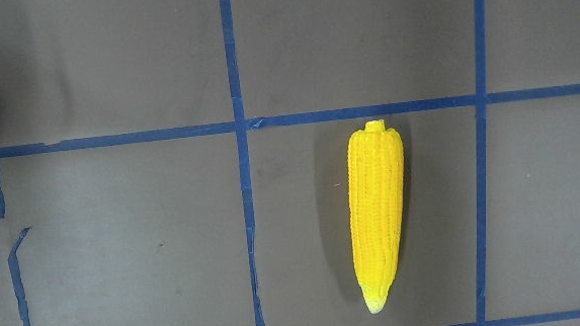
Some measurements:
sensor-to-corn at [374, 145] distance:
42 cm
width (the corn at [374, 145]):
5 cm
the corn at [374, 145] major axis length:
19 cm
